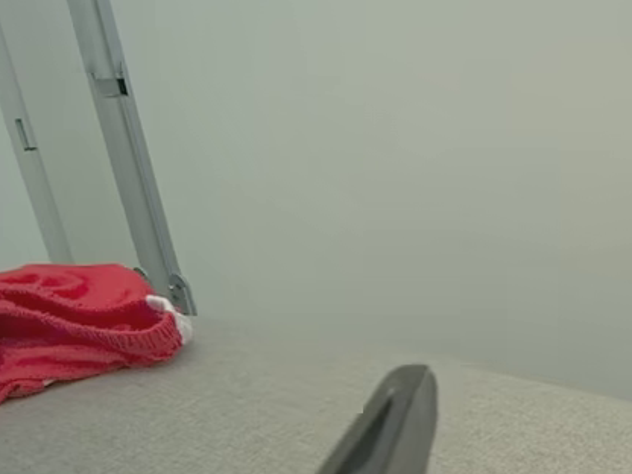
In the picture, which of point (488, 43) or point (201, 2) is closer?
point (488, 43)

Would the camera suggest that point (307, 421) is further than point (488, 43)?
No

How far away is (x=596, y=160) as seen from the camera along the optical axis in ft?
2.089

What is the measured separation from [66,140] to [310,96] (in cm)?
34.1

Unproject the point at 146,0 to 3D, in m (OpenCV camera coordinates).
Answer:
(-0.182, -0.270, 0.998)

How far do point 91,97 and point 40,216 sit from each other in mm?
164

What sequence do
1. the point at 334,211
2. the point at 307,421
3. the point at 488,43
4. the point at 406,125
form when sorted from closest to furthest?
the point at 307,421, the point at 488,43, the point at 406,125, the point at 334,211

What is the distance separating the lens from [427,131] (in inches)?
29.95

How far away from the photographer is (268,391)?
0.436 metres

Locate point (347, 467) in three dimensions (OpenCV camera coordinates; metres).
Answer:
(0.003, 0.028, 0.092)

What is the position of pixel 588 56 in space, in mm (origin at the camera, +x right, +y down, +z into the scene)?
(227, -156, 620)

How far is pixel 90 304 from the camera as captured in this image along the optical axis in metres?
0.536

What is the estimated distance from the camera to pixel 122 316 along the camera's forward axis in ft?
1.668

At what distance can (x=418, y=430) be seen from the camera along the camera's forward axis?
100 millimetres

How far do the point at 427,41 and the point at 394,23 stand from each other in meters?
0.041

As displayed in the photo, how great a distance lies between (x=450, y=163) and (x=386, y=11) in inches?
6.05

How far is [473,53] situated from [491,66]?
0.022 m

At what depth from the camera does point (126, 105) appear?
108.3cm

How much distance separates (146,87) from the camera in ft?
3.437

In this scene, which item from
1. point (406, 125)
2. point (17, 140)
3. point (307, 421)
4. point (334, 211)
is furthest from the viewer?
point (17, 140)

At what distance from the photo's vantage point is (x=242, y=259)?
1024 mm

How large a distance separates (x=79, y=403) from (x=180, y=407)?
66mm

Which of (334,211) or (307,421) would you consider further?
(334,211)
